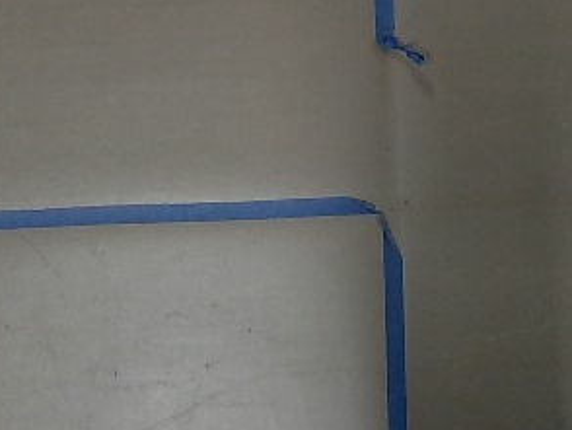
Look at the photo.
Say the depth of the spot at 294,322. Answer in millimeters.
roughly 483 mm
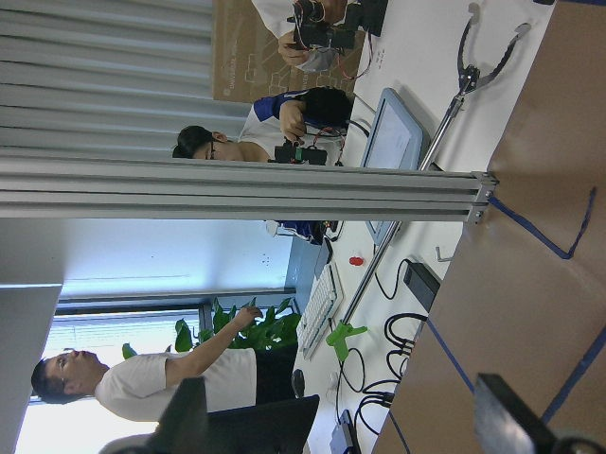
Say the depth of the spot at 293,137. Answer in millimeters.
roughly 1333 mm
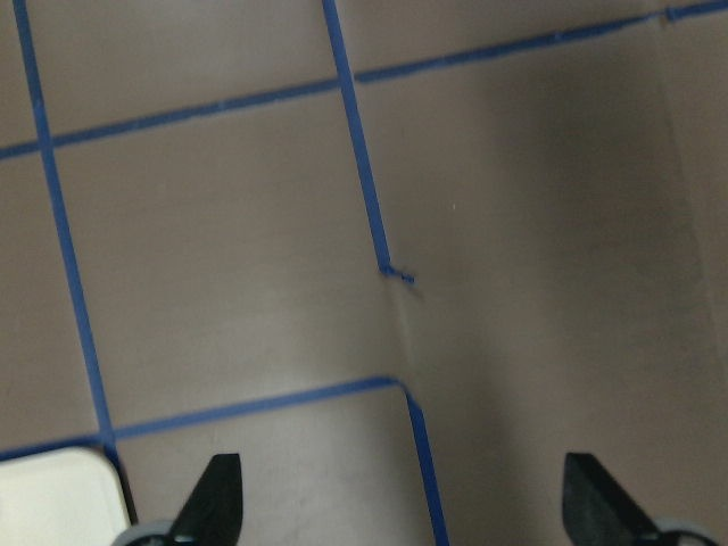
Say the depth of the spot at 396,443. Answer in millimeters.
roughly 408 mm
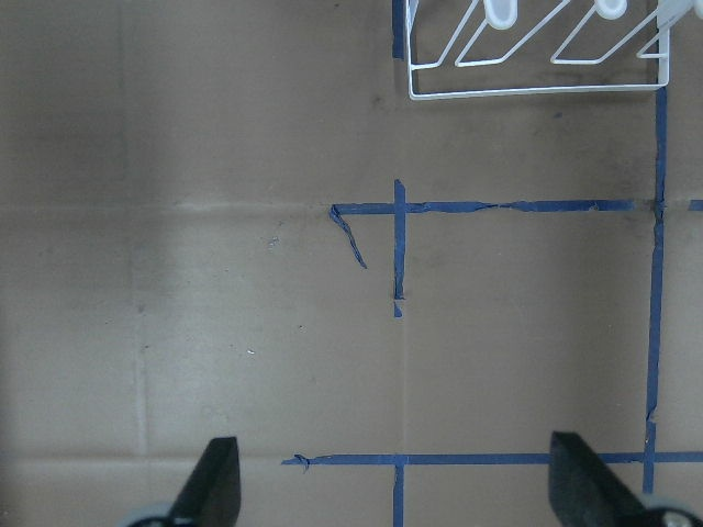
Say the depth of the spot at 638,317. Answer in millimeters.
roughly 475 mm
